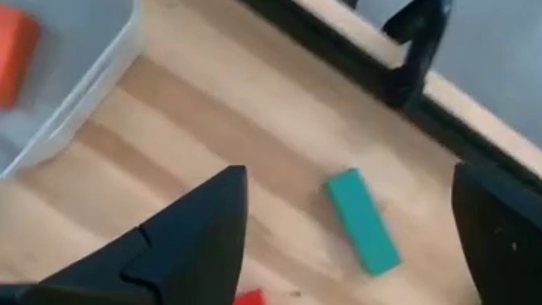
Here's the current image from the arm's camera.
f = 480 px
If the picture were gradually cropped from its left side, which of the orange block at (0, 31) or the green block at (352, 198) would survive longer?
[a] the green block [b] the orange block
a
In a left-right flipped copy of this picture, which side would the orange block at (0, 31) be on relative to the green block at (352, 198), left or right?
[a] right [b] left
a
